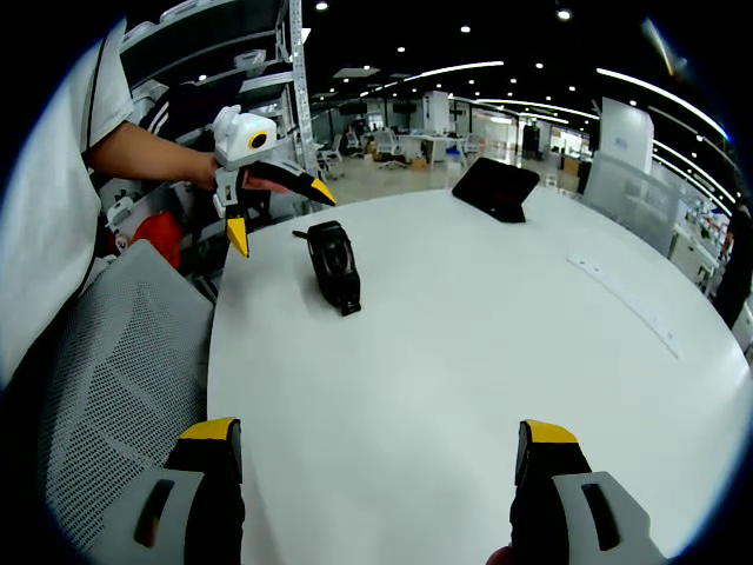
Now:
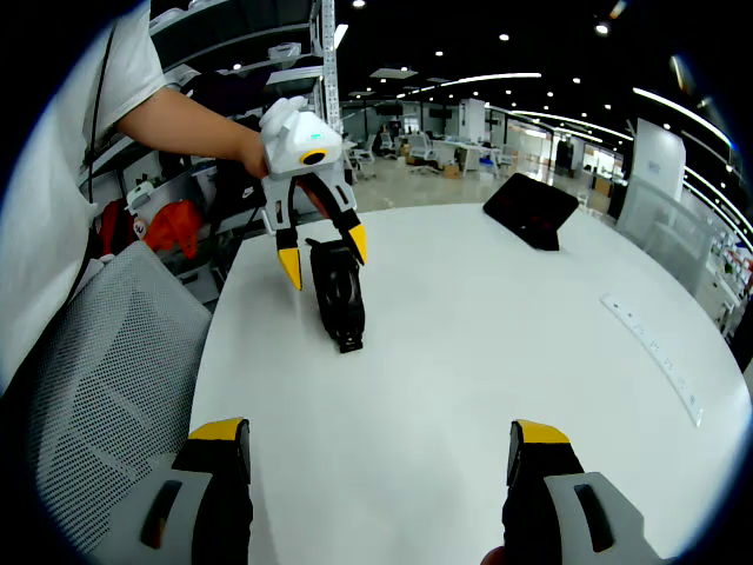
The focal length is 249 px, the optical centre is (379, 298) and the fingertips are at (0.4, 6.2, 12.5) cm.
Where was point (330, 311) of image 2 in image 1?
[329, 280]
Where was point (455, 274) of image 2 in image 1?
[432, 248]
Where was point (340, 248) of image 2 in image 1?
[332, 227]
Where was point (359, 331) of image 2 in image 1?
[356, 296]
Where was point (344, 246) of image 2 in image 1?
[335, 225]
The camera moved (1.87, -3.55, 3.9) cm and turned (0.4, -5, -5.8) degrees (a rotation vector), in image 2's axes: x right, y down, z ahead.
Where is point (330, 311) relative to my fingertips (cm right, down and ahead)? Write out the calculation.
Match in image 1: (329, 280)
Lens distortion: small
Without the rotation = (329, 280) rotated by (-0.4, 5, 5.8) degrees = (353, 278)
Shift in y = 278 - 311 = -33 px
Pixels from centre = 278 - 298 = -20 px
Depth = (focal length · move down - pixels from centre · move ahead) / shift = (249 · (-3.55) - (-20) · 3.9) / (-33) = (-883.95 - (-78)) / (-33) = -805.95 / (-33) = 24.4 cm
Right of the camera = (x - centre x) · depth / focal length = (330 - 379) · 24.4 / 249 = -4.8 cm
Down from the camera = (y - centre y) · depth / focal length = (311 - 298) · 24.4 / 249 = 1.3 cm
From the fingertips = (right, down, depth) - fingertips = (-4.8, 1.3, 24.4) - (0.4, 6.2, 12.5) = (-5.2, -4.9, 11.9) cm
Between the fingers? no
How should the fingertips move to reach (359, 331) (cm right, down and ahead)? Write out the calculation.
Match in image 1: (356, 296)
Lens distortion: small
Without the rotation = (356, 296) rotated by (-0.4, 5, 5.8) degrees = (378, 297)
Shift in y = 297 - 331 = -34 px
Pixels from centre = 297 - 298 = -1 px
Depth = (focal length · move down - pixels from centre · move ahead) / shift = (249 · (-3.55) - (-1) · 3.9) / (-34) = (-883.95 - (-3.9)) / (-34) = -880.05 / (-34) = 25.9 cm
Right of the camera = (x - centre x) · depth / focal length = (359 - 379) · 25.9 / 249 = -2.1 cm
Down from the camera = (y - centre y) · depth / focal length = (331 - 298) · 25.9 / 249 = 3.4 cm
From the fingertips = (right, down, depth) - fingertips = (-2.1, 3.4, 25.9) - (0.4, 6.2, 12.5) = (-2.5, -2.8, 13.4) cm
Between the fingers? no
